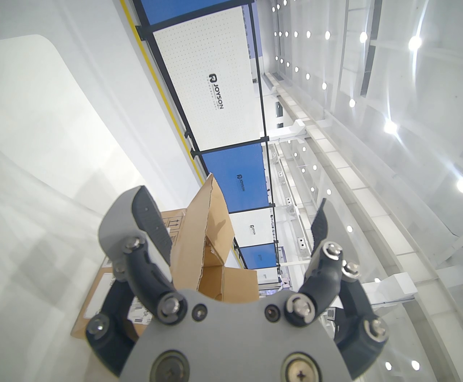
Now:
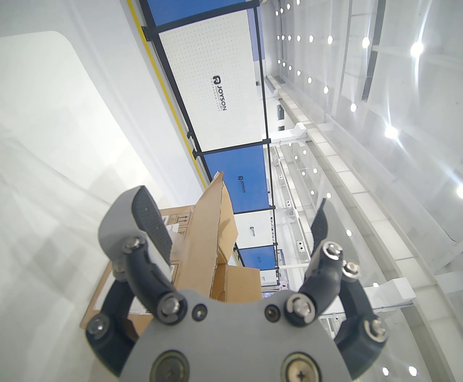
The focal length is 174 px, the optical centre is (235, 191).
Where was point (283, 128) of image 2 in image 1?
[281, 125]
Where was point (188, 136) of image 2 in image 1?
[186, 136]
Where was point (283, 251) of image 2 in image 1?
[284, 249]
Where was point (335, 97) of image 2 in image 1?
[333, 92]
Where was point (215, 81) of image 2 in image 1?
[211, 80]
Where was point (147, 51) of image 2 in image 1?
[141, 51]
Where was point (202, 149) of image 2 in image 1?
[200, 149]
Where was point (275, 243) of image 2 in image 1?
[276, 241]
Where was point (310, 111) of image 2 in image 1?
[309, 108]
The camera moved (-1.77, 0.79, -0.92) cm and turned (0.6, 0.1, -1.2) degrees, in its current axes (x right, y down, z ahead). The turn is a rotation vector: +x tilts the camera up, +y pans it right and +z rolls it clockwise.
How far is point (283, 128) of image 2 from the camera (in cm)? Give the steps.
Match in image 1: (281, 125)
Lens distortion: small
Corrected for the turn = (281, 125) rotated by (-0.6, -0.1, 1.2) degrees = (282, 128)
Parallax in x = 282 - 283 = -1 px, too small to triangulate
Depth ~ 747.7 cm
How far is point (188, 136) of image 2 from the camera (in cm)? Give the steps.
Match in image 1: (186, 136)
Lens distortion: small
Corrected for the turn = (186, 136) rotated by (-0.6, -0.1, 1.2) degrees = (187, 137)
Parallax in x = 187 - 188 = -1 px, too small to triangulate
Depth ~ 256.6 cm
